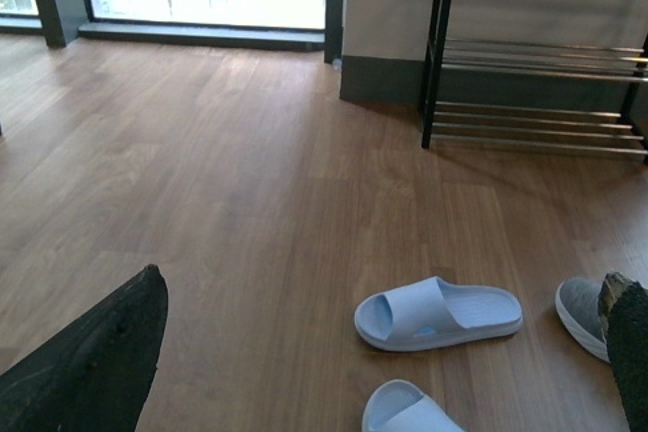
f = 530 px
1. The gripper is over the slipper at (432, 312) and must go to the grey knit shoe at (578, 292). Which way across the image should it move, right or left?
Right
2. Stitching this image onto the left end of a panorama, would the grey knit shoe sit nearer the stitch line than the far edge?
Yes
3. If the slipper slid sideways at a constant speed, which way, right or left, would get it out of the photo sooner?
Right
